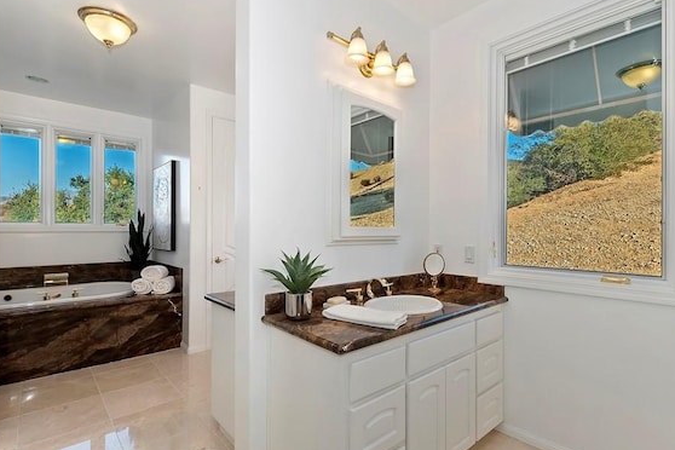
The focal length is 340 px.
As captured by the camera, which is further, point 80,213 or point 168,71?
point 80,213

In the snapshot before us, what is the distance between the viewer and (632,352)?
5.49 ft

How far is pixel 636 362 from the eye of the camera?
166cm

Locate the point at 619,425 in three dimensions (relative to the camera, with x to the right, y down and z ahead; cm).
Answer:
(143, 101, 170)

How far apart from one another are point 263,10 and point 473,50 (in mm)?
1427

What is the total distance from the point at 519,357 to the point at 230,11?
2.89 m

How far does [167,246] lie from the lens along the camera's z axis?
3915mm

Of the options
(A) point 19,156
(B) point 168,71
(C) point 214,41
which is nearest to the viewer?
(C) point 214,41

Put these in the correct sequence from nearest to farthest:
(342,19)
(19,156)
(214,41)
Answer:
(342,19) → (214,41) → (19,156)

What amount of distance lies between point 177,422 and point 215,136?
267 centimetres

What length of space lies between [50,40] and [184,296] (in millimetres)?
2426

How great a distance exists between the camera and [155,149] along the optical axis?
14.4ft

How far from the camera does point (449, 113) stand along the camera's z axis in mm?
2419

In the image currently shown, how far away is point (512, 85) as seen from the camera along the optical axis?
7.28 feet

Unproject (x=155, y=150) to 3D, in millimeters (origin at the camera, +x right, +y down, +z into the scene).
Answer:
(-2295, -937, 4384)

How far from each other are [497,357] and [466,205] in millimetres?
979

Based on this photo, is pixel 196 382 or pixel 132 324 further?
pixel 132 324

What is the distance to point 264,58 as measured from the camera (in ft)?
5.42

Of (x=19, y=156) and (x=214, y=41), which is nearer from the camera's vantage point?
(x=214, y=41)

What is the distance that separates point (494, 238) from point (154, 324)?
3.28m

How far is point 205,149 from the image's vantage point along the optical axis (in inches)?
141

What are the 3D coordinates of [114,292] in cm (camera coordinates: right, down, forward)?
(-265, 80, 411)

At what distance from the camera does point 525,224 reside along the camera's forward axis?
2.13m
